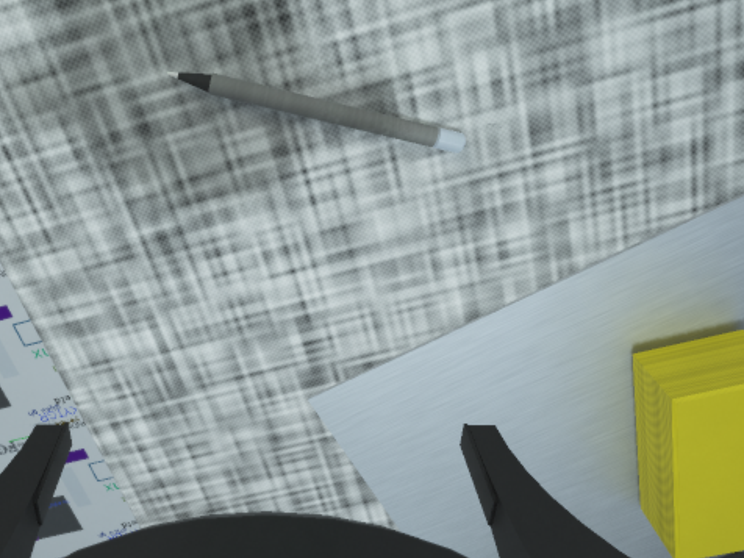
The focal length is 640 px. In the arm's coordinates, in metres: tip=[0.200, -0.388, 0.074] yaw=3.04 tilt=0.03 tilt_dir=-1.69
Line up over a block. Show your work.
Block: at (708, 444)
Spot straight below the gripper: (268, 194)
Gap right in the image ≈ 0.180 m
Gap up in the image ≈ -0.094 m
Image right, in the arm's axes = (cos(yaw), sin(yaw)) = (cos(3.04), sin(3.04)) = (-0.995, 0.101)
Image up, in the arm's axes = (-sin(yaw), cos(yaw)) = (-0.101, -0.995)
Move = gap right × image right + gap up × image up = 0.180 × (-0.995, 0.101) + (-0.094) × (-0.101, -0.995) = (-0.170, 0.112) m
Goal = tip + move = (0.200, -0.388) + (-0.170, 0.112) = (0.030, -0.276) m
Distance to move = √((-0.170)² + 0.112²) = 0.204 m
Lined up before moving (within 0.02 m)? 0.204 ≥ 0.02, so no
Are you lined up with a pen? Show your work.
Pen: at (324, 110)
Spot straight below the gripper: (268, 194)
Gap right in the image ≈ 0.020 m
Gap up in the image ≈ 0.035 m
Image right, in the arm's axes = (cos(yaw), sin(yaw)) = (cos(3.04), sin(3.04)) = (-0.995, 0.101)
Image up, in the arm's axes = (-sin(yaw), cos(yaw)) = (-0.101, -0.995)
Move = gap right × image right + gap up × image up = 0.020 × (-0.995, 0.101) + 0.035 × (-0.101, -0.995) = (-0.023, -0.033) m
Goal = tip + move = (0.200, -0.388) + (-0.023, -0.033) = (0.177, -0.421) m
Distance to move = √((-0.023)² + (-0.033)²) = 0.040 m
Lined up (within 0.02 m)? 0.040 ≥ 0.02, so no
